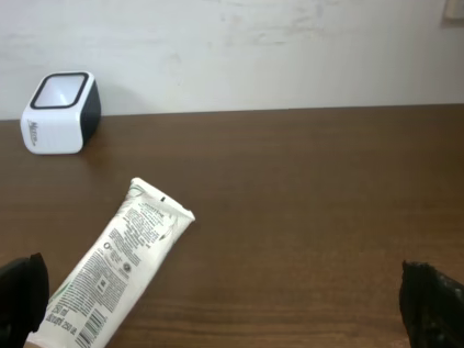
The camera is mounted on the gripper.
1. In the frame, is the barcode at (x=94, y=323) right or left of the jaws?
left
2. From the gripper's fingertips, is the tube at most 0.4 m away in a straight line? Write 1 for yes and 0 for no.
1
